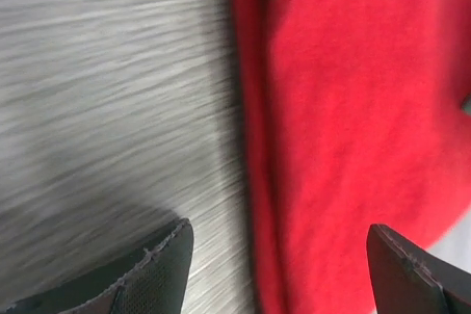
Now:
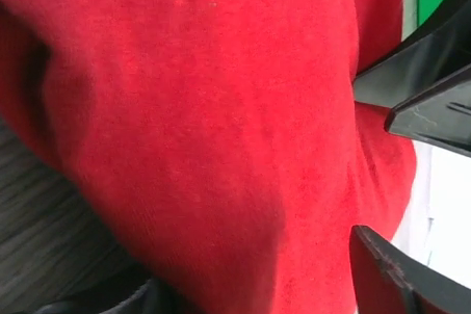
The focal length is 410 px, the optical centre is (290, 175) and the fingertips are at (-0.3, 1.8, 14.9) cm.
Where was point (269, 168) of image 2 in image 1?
[366, 112]
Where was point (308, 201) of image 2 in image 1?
[387, 151]
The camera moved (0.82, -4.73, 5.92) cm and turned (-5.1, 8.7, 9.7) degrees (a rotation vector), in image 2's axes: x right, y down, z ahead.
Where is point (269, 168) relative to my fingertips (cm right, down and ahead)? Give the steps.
Match in image 1: (366, 112)
Lens distortion: small
Corrected for the turn = (366, 112) rotated by (5.1, -8.7, -9.7) degrees = (289, 69)
Shift in y = 69 - 168 = -99 px
Pixels from centre = 69 - 175 = -106 px
Depth = (focal length · move down - pixels from centre · move ahead) / shift = (410 · (-4.73) - (-106) · 5.92) / (-99) = (-1939.3 - (-627.52)) / (-99) = -1311.78 / (-99) = 13.3 cm
Right of the camera = (x - centre x) · depth / focal length = (269 - 290) · 13.3 / 410 = -0.7 cm
Down from the camera = (y - centre y) · depth / focal length = (168 - 175) · 13.3 / 410 = -0.2 cm
Offset = (right, down, depth) - fingertips = (-0.7, -0.2, 13.3) - (-0.3, 1.8, 14.9) = (-0.4, -2.0, -1.6) cm
Is that point where the fingertips would close? no
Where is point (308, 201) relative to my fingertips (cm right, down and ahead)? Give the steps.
Match in image 1: (387, 151)
Lens distortion: small
Corrected for the turn = (387, 151) rotated by (5.1, -8.7, -9.7) degrees = (316, 105)
Shift in y = 105 - 201 = -96 px
Pixels from centre = 105 - 175 = -70 px
Depth = (focal length · move down - pixels from centre · move ahead) / shift = (410 · (-4.73) - (-70) · 5.92) / (-96) = (-1939.3 - (-414.4)) / (-96) = -1524.9 / (-96) = 15.9 cm
Right of the camera = (x - centre x) · depth / focal length = (308 - 290) · 15.9 / 410 = 0.7 cm
Down from the camera = (y - centre y) · depth / focal length = (201 - 175) · 15.9 / 410 = 1.0 cm
Offset = (right, down, depth) - fingertips = (0.7, 1.0, 15.9) - (-0.3, 1.8, 14.9) = (1.0, -0.8, 1.0) cm
Is that point where the fingertips would close? maybe
